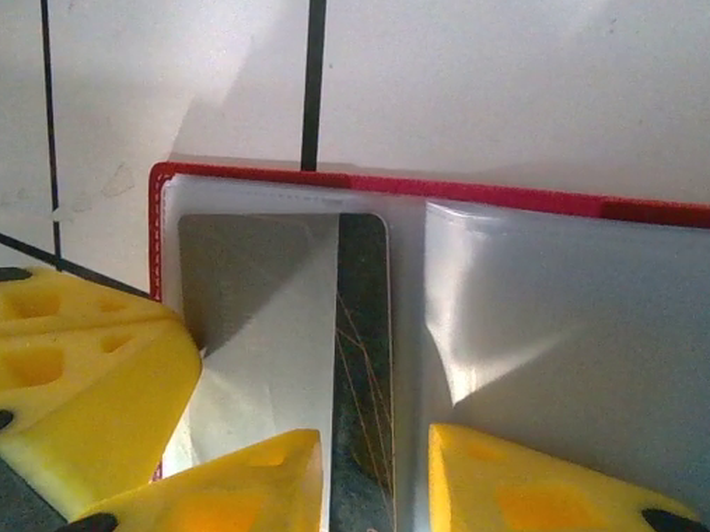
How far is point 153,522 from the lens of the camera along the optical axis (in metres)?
0.06

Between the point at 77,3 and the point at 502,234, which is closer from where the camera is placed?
the point at 502,234

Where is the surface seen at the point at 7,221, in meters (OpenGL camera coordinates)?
(-0.118, 0.015, -0.188)

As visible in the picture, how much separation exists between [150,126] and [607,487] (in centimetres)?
11.9

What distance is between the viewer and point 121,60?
0.442ft

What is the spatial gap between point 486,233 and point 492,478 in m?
0.04

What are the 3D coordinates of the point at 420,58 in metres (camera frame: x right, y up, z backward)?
(0.011, 0.033, -0.088)

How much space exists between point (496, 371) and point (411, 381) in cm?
1.6

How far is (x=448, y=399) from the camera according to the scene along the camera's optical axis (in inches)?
3.65

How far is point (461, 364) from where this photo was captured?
0.298 feet

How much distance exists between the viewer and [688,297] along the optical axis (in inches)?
2.78

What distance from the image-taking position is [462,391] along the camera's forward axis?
0.299ft

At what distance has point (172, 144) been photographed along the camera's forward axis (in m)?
0.13

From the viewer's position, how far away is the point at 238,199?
0.12 m

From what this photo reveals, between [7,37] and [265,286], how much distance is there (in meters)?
0.13

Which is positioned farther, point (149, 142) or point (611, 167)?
point (149, 142)

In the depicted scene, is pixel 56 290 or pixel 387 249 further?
pixel 56 290

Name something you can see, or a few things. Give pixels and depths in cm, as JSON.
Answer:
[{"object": "dark card", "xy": [364, 331], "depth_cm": 9.9}]
